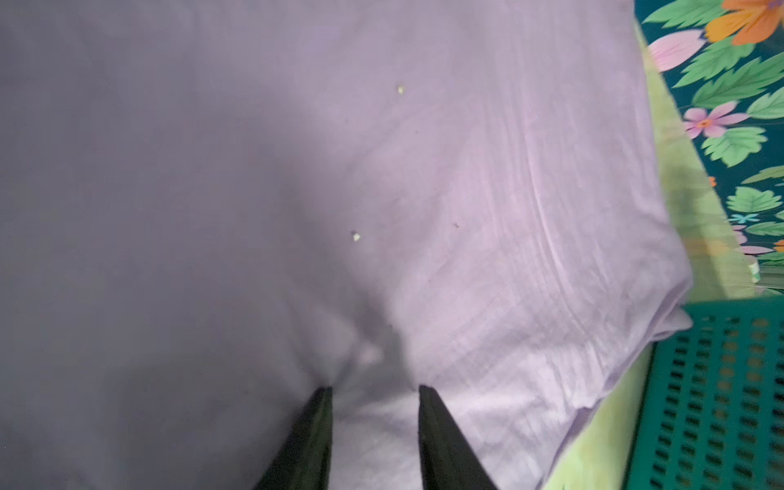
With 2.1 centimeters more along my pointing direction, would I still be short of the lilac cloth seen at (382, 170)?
yes
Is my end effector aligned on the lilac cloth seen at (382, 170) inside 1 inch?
no
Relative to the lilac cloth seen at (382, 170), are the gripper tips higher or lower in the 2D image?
lower
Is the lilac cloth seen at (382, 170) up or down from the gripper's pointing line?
up
